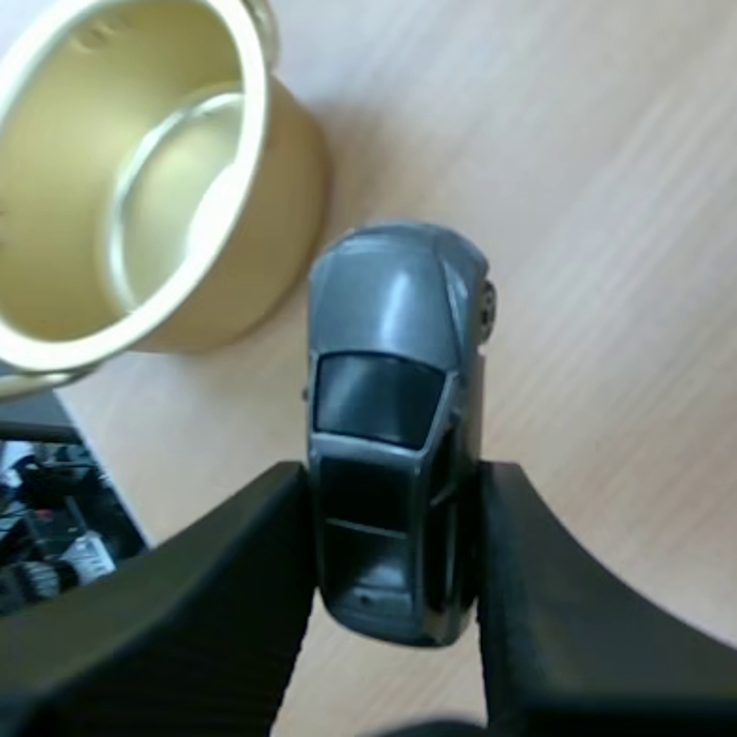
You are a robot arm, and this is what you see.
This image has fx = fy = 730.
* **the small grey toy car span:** 64 millimeters
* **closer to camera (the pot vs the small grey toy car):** the small grey toy car
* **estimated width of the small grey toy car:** 25 millimeters
